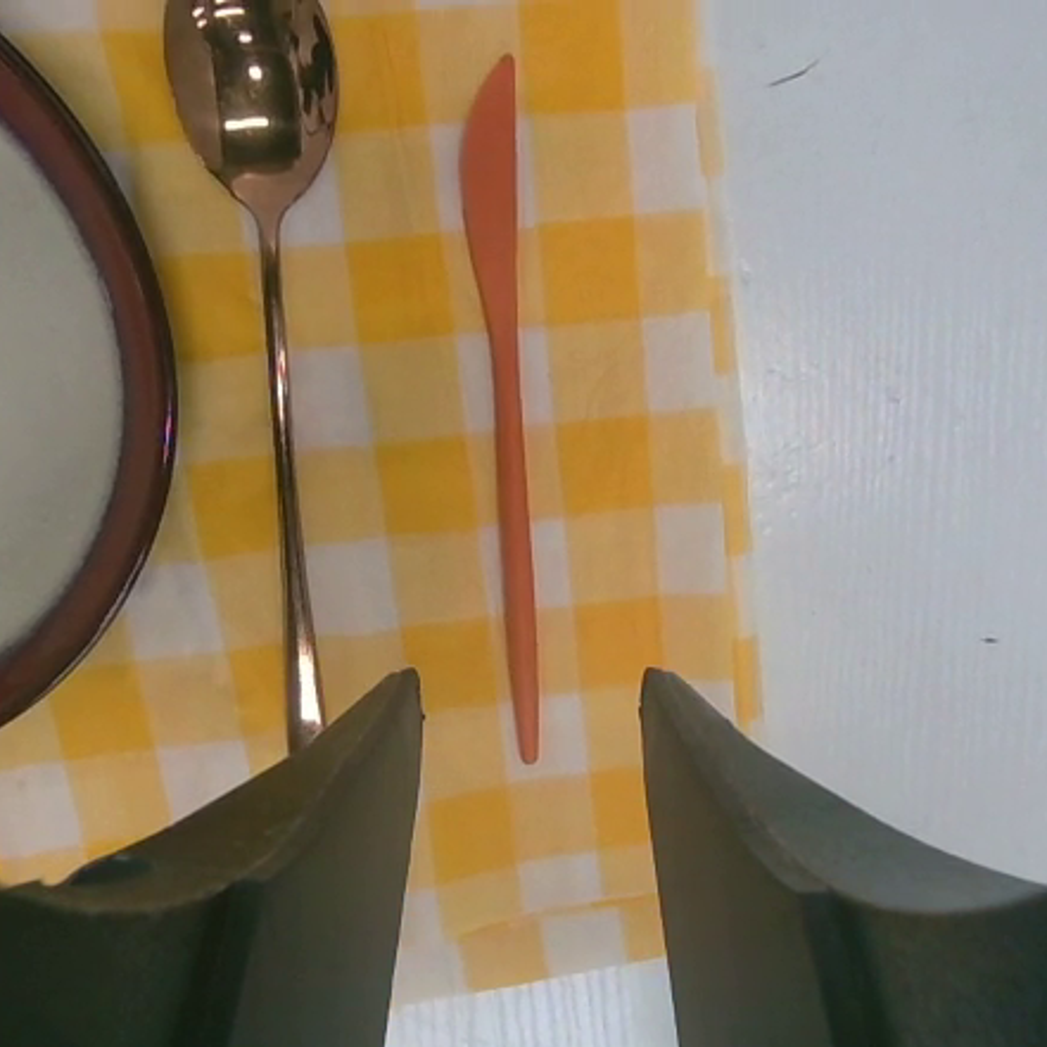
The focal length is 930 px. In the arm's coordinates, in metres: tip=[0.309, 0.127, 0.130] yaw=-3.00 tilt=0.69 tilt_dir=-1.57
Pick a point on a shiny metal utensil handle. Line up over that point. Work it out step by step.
Shiny metal utensil handle: at (305, 687)
Going straight down, the gripper lands at: (489, 567)
Gap right in the picture ≈ -0.052 m
Gap up in the picture ≈ -0.032 m
Picture right, in the arm's axes = (cos(yaw), sin(yaw)) = (cos(-3.00), sin(-3.00)) = (-0.990, -0.141)
Picture up, in the arm's axes = (-sin(yaw), cos(yaw)) = (0.141, -0.990)
Move = gap right × picture right + gap up × picture up = -0.052 × (-0.990, -0.141) + (-0.032) × (0.141, -0.990) = (0.047, 0.039) m
Target = tip + move = (0.309, 0.127) + (0.047, 0.039) = (0.356, 0.166) m
Length of the move = √(0.047² + 0.039²) = 0.061 m
Already lined up (within 0.02 m)? 0.061 ≥ 0.02, so no
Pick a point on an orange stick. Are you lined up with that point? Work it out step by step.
Orange stick: at (490, 153)
Going straight down, the gripper lands at: (489, 567)
Gap right in the picture ≈ 0.001 m
Gap up in the picture ≈ 0.107 m
Picture right, in the arm's axes = (cos(yaw), sin(yaw)) = (cos(-3.00), sin(-3.00)) = (-0.990, -0.141)
Picture up, in the arm's axes = (-sin(yaw), cos(yaw)) = (0.141, -0.990)
Move = gap right × picture right + gap up × picture up = 0.001 × (-0.990, -0.141) + 0.107 × (0.141, -0.990) = (0.014, -0.106) m
Target = tip + move = (0.309, 0.127) + (0.014, -0.106) = (0.323, 0.021) m
Length of the move = √(0.014² + (-0.106)²) = 0.107 m
Lined up (within 0.02 m)? 0.107 ≥ 0.02, so no
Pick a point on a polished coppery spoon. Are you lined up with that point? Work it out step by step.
Polished coppery spoon: at (252, 65)
Going straight down, the gripper lands at: (489, 567)
Gap right in the picture ≈ -0.052 m
Gap up in the picture ≈ 0.119 m
Picture right, in the arm's axes = (cos(yaw), sin(yaw)) = (cos(-3.00), sin(-3.00)) = (-0.990, -0.141)
Picture up, in the arm's axes = (-sin(yaw), cos(yaw)) = (0.141, -0.990)
Move = gap right × picture right + gap up × picture up = -0.052 × (-0.990, -0.141) + 0.119 × (0.141, -0.990) = (0.068, -0.110) m
Target = tip + move = (0.309, 0.127) + (0.068, -0.110) = (0.377, 0.017) m
Length of the move = √(0.068² + (-0.110)²) = 0.129 m
Lined up (within 0.02 m)? 0.129 ≥ 0.02, so no
